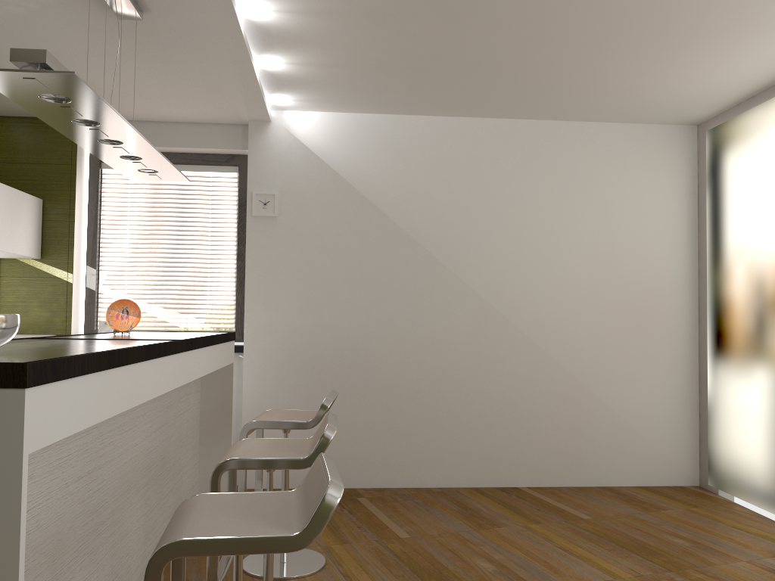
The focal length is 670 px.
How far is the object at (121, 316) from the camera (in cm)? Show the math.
Opposite edges: (105, 316), (140, 316)
Actual size ≈ 19.2 cm
Size in pixels = 140 − 105 = 35 px
Distance = focal length × actual size / size in pixels = 670 × 19.2 / 35 = 367.5 cm
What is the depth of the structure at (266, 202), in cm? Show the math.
Opposite edges: (252, 204), (278, 204)
Actual size ≈ 18.7 cm
Size in pixels = 278 − 252 = 26 px
Distance = focal length × actual size / size in pixels = 670 × 18.7 / 26 = 481.9 cm
